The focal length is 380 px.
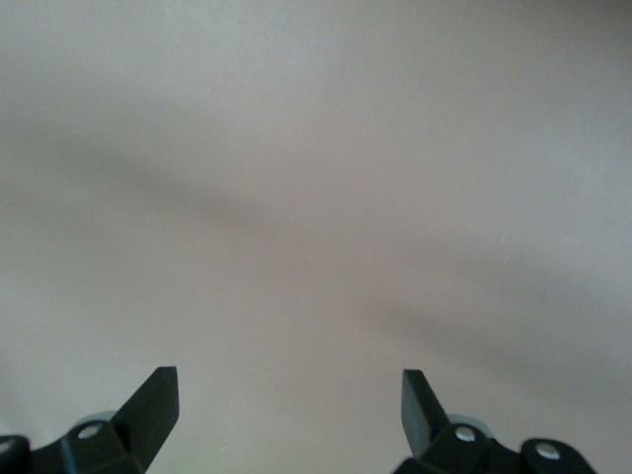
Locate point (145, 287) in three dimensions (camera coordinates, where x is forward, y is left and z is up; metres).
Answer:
(0.514, 0.234, -0.067)

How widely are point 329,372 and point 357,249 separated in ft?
0.563

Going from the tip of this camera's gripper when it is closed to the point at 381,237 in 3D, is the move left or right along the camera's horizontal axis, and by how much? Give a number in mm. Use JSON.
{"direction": "right", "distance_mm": 84}

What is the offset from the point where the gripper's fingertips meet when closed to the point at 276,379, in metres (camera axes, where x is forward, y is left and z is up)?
(0.350, 0.046, -0.130)

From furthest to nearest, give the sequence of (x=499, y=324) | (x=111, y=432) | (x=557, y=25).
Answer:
(x=499, y=324) > (x=557, y=25) > (x=111, y=432)

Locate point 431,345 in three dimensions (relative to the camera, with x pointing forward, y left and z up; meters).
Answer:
(0.463, -0.137, -0.129)

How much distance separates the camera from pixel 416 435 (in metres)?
0.127

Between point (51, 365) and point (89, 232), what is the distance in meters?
0.237

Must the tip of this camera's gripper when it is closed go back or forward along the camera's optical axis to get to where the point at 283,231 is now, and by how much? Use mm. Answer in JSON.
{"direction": "forward", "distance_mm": 297}

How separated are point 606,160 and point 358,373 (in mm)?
364

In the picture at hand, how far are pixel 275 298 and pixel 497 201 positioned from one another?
28.3cm

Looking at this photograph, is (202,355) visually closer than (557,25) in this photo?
No

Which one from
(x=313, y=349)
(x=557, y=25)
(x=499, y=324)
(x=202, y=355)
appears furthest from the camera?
(x=202, y=355)

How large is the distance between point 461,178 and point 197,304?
36.2 cm

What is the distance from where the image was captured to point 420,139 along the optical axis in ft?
1.341

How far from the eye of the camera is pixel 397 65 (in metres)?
0.395

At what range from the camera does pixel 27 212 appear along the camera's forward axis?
1.697 ft

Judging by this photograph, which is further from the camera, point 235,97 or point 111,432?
point 235,97

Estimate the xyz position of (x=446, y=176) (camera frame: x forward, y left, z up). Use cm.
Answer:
(41.3, -13.9, 6.7)

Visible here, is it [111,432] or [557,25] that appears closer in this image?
[111,432]

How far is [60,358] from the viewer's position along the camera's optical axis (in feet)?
1.877

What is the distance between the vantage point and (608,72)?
364 mm

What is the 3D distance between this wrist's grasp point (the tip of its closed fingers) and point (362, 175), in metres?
0.301

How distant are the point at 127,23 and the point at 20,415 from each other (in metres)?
0.624

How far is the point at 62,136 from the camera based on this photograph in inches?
18.91

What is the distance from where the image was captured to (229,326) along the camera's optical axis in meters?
0.506

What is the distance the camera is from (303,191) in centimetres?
44.4
